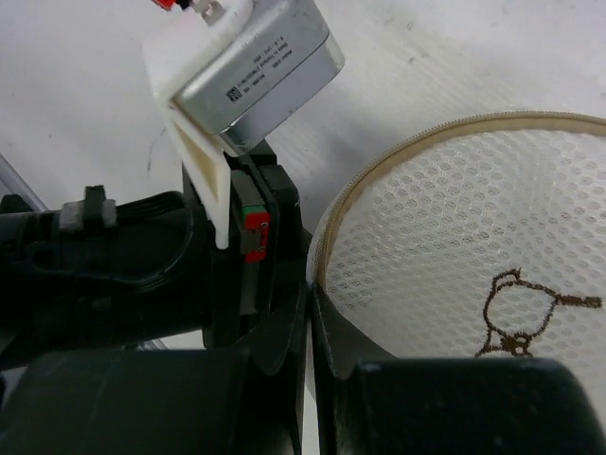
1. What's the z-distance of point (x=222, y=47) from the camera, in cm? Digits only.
9.0
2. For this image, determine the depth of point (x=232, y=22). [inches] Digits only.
3.5
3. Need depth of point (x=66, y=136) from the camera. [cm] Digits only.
32.8
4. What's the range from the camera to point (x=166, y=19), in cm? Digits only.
26.7
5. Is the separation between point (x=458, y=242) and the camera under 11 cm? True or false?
false
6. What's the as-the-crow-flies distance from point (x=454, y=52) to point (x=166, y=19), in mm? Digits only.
203
